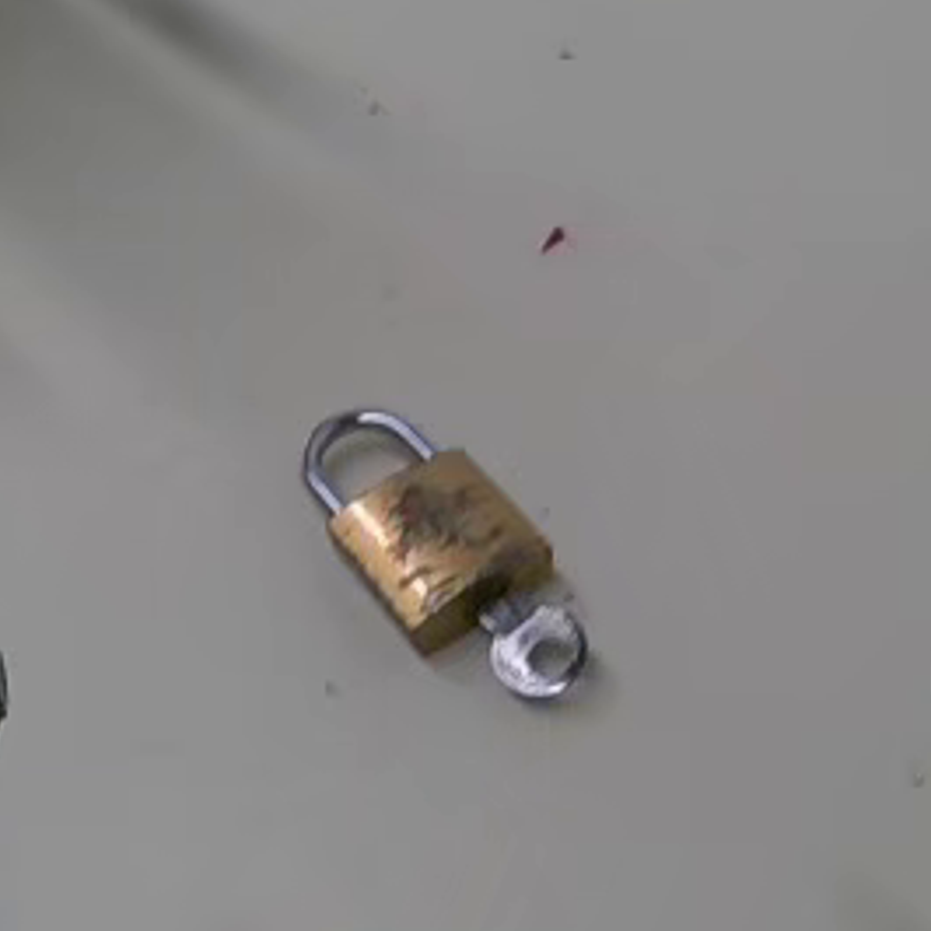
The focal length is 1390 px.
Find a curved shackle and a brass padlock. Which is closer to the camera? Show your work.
Curved shackle: pixel (365, 421), depth ~ 20.0 cm
Brass padlock: pixel (435, 537), depth ~ 17.8 cm
Depths: 17.8 < 20.0
Closer: brass padlock
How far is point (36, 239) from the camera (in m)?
0.25
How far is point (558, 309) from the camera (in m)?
0.21
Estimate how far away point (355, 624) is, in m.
0.19
